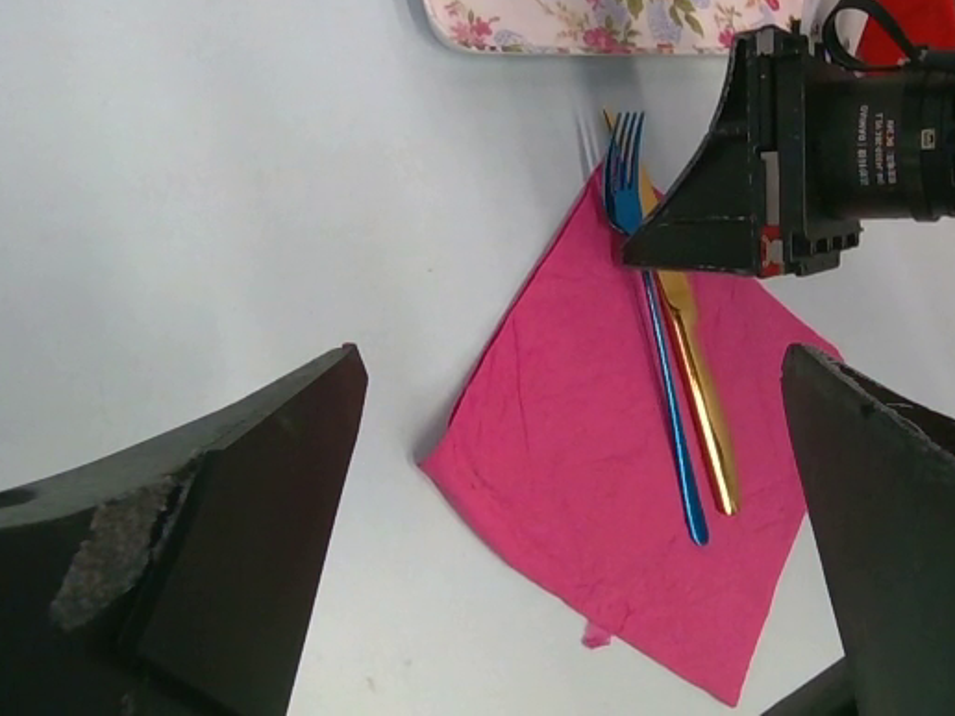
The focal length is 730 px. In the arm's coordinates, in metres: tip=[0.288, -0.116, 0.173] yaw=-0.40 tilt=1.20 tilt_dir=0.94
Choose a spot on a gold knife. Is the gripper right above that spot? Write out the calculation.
Gold knife: at (706, 411)
Spot straight below the gripper: (369, 413)
Error right in the image ~ 0.169 m
Error up in the image ~ 0.005 m
Image right, in the arm's axes = (cos(yaw), sin(yaw)) = (cos(-0.40), sin(-0.40)) = (0.921, -0.389)
Image up, in the arm's axes = (-sin(yaw), cos(yaw)) = (0.389, 0.921)
Move = error right * image right + error up * image up = 0.169 * (0.921, -0.389) + 0.005 * (0.389, 0.921) = (0.158, -0.061) m
Target = tip + move = (0.288, -0.116) + (0.158, -0.061) = (0.446, -0.177) m
Length of the move = sqrt(0.158**2 + (-0.061)**2) = 0.169 m
Lined up (within 0.02 m)? 0.169 >= 0.02, so no
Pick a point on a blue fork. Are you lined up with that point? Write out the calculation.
Blue fork: at (622, 202)
Spot straight below the gripper: (369, 413)
Error right in the image ~ 0.117 m
Error up in the image ~ 0.107 m
Image right, in the arm's axes = (cos(yaw), sin(yaw)) = (cos(-0.40), sin(-0.40)) = (0.921, -0.389)
Image up, in the arm's axes = (-sin(yaw), cos(yaw)) = (0.389, 0.921)
Move = error right * image right + error up * image up = 0.117 * (0.921, -0.389) + 0.107 * (0.389, 0.921) = (0.149, 0.053) m
Target = tip + move = (0.288, -0.116) + (0.149, 0.053) = (0.437, -0.063) m
Length of the move = sqrt(0.149**2 + 0.053**2) = 0.158 m
Lined up (within 0.02 m)? 0.158 >= 0.02, so no
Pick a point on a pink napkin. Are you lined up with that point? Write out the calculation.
Pink napkin: at (554, 461)
Spot straight below the gripper: (369, 413)
Error right in the image ~ 0.083 m
Error up in the image ~ -0.019 m
Image right, in the arm's axes = (cos(yaw), sin(yaw)) = (cos(-0.40), sin(-0.40)) = (0.921, -0.389)
Image up, in the arm's axes = (-sin(yaw), cos(yaw)) = (0.389, 0.921)
Move = error right * image right + error up * image up = 0.083 * (0.921, -0.389) + (-0.019) * (0.389, 0.921) = (0.069, -0.050) m
Target = tip + move = (0.288, -0.116) + (0.069, -0.050) = (0.357, -0.166) m
Length of the move = sqrt(0.069**2 + (-0.050)**2) = 0.085 m
Lined up (within 0.02 m)? 0.085 >= 0.02, so no
